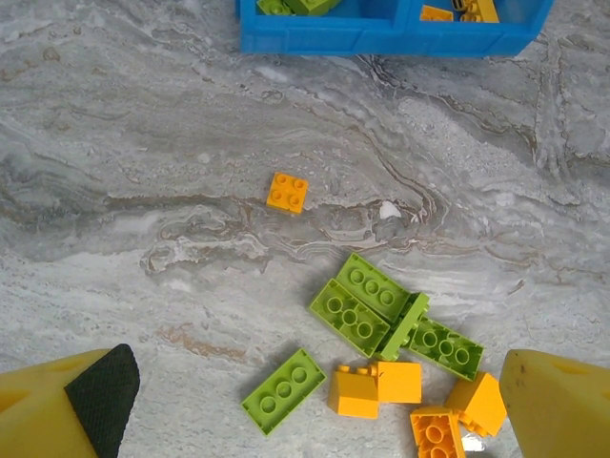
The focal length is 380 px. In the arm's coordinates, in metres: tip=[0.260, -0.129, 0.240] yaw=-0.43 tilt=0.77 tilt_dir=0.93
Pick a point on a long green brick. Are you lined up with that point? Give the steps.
Long green brick: at (299, 376)
Going straight down, the gripper lands at: (259, 353)
Gap right in the image ≈ 0.032 m
Gap up in the image ≈ -0.017 m
Image right, in the arm's axes = (cos(yaw), sin(yaw)) = (cos(-0.43), sin(-0.43)) = (0.909, -0.417)
Image up, in the arm's axes = (-sin(yaw), cos(yaw)) = (0.417, 0.909)
Move = gap right × image right + gap up × image up = 0.032 × (0.909, -0.417) + (-0.017) × (0.417, 0.909) = (0.022, -0.029) m
Goal = tip + move = (0.260, -0.129) + (0.022, -0.029) = (0.282, -0.158) m
Length of the move = √(0.022² + (-0.029)²) = 0.036 m
Lined up (within 0.02 m)? 0.036 ≥ 0.02, so no
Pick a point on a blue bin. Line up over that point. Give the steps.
Blue bin: at (360, 26)
Going straight down, the gripper lands at: (259, 353)
Gap right in the image ≈ 0.075 m
Gap up in the image ≈ 0.287 m
Image right, in the arm's axes = (cos(yaw), sin(yaw)) = (cos(-0.43), sin(-0.43)) = (0.909, -0.417)
Image up, in the arm's axes = (-sin(yaw), cos(yaw)) = (0.417, 0.909)
Move = gap right × image right + gap up × image up = 0.075 × (0.909, -0.417) + 0.287 × (0.417, 0.909) = (0.188, 0.230) m
Goal = tip + move = (0.260, -0.129) + (0.188, 0.230) = (0.448, 0.101) m
Length of the move = √(0.188² + 0.230²) = 0.297 m
Lined up already (within 0.02 m)? 0.297 ≥ 0.02, so no
